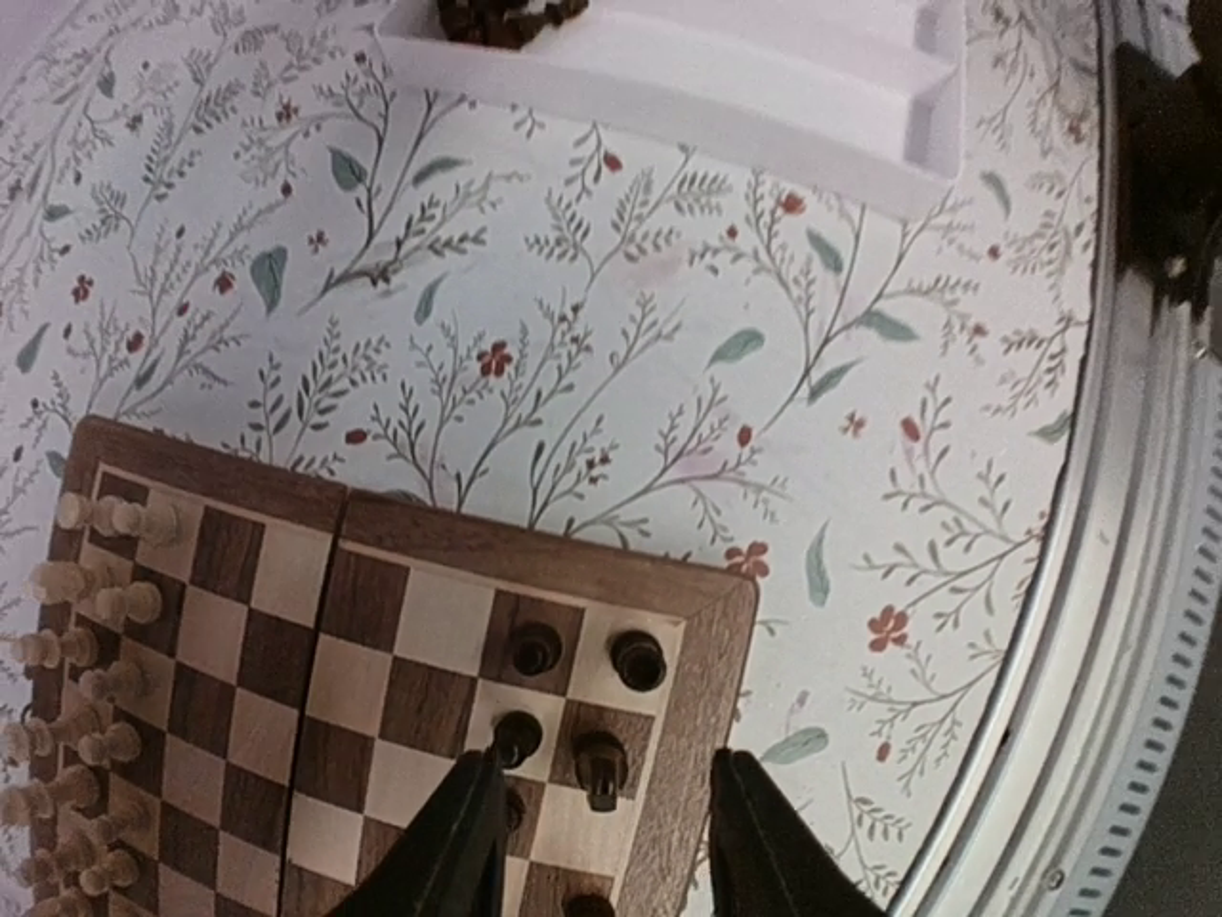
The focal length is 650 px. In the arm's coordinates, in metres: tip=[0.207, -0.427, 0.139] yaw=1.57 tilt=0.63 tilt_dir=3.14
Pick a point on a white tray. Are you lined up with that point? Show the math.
White tray: at (829, 94)
Where the gripper would land if it went straight down: (608, 672)
Gap right in the image: about 0.107 m
Gap up in the image: about 0.252 m
Image right, in the arm's axes = (cos(yaw), sin(yaw)) = (cos(1.57), sin(1.57)) = (0.001, 1.000)
Image up, in the arm's axes = (-sin(yaw), cos(yaw)) = (-1.000, 0.001)
Move = gap right * image right + gap up * image up = 0.107 * (0.001, 1.000) + 0.252 * (-1.000, 0.001) = (-0.252, 0.107) m
Goal = tip + move = (0.207, -0.427) + (-0.252, 0.107) = (-0.045, -0.320) m
Distance to move = sqrt((-0.252)^2 + 0.107^2) = 0.274 m
Lined up (within 0.02 m)? 0.274 >= 0.02, so no
